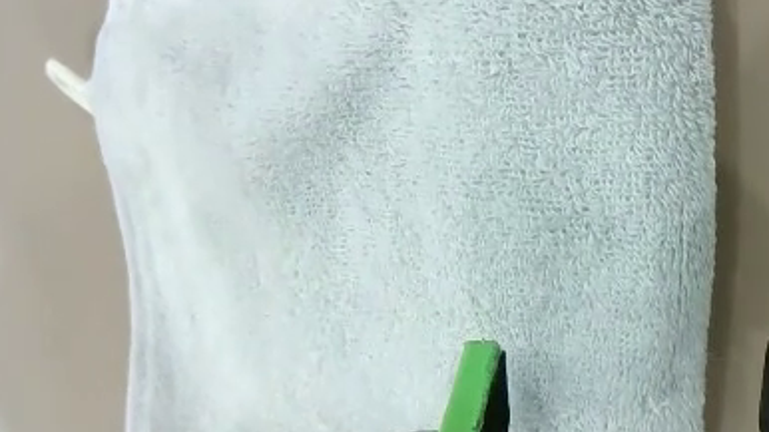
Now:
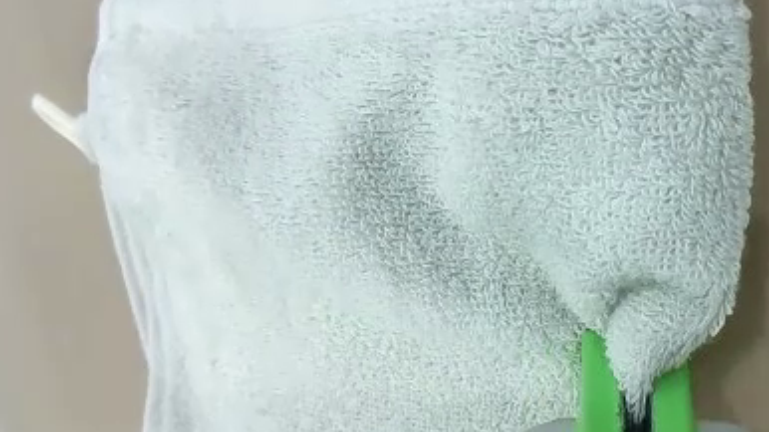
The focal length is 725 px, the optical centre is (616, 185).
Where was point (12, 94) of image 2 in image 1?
[17, 66]
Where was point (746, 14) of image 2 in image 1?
out of view
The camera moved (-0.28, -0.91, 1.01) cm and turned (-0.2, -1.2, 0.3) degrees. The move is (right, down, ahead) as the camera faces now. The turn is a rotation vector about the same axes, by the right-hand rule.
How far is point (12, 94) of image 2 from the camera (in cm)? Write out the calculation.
Match in image 1: (17, 66)
Lens distortion: too large to triangulate
Depth by eye ≈ 21.4 cm
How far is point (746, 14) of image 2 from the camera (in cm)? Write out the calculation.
Match in image 1: out of view, so can't triangulate
Depth by eye ≈ 12.2 cm
